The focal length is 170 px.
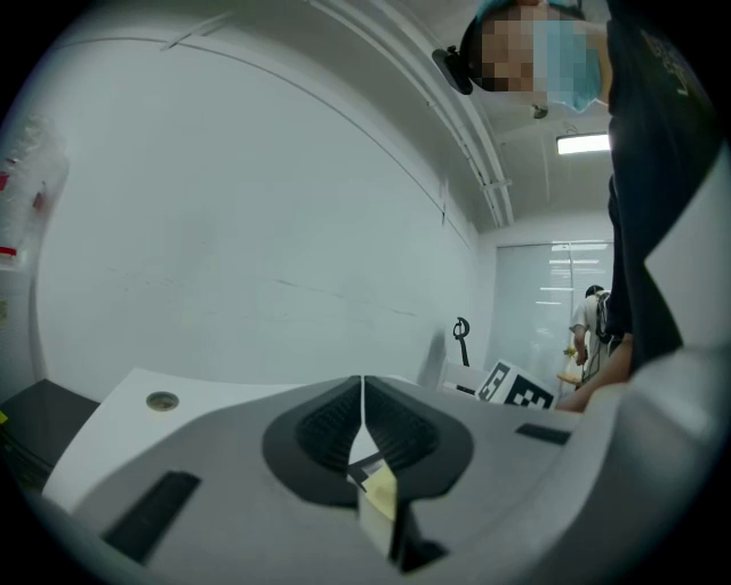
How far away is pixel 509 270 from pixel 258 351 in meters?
2.961

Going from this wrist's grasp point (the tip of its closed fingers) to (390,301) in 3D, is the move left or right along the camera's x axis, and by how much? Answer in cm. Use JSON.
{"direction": "right", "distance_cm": 15.2}

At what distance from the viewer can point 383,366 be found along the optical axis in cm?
107.2

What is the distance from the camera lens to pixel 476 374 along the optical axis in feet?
2.284

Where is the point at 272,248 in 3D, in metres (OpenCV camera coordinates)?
(-0.379, -0.182, 0.646)

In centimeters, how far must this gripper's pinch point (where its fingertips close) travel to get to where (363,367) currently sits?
94.2

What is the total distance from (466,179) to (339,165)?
2530 millimetres

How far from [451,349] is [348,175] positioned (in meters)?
1.939

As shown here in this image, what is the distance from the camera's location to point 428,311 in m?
1.421

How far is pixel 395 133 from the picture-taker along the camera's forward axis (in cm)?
115.3

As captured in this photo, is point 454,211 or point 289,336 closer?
point 289,336

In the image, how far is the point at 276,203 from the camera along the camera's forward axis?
2.106 feet

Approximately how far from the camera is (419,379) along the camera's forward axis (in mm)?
1385

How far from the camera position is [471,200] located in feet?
7.655

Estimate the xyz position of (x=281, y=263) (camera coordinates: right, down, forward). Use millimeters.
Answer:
(-348, -123, 673)

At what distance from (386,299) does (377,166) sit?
90.1 centimetres

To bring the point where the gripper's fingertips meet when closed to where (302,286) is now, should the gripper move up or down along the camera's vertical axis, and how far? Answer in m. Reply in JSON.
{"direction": "up", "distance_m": 0.083}

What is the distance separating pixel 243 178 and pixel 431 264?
139.9 cm

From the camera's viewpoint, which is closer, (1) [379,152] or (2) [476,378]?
(2) [476,378]

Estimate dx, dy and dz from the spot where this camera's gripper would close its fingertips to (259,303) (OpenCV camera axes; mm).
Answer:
(-424, -12, 511)

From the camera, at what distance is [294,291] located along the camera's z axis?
71.2 centimetres

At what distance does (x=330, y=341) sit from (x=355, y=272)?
0.380m

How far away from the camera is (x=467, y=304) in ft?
6.843

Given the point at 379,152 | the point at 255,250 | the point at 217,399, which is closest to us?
the point at 217,399

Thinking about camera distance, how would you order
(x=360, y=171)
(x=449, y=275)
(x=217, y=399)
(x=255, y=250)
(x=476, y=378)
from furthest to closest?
(x=449, y=275)
(x=360, y=171)
(x=476, y=378)
(x=255, y=250)
(x=217, y=399)

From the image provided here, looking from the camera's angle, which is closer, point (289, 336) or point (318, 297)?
point (289, 336)

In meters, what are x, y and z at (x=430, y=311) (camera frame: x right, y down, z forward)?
(0.559, 0.159, 1.428)
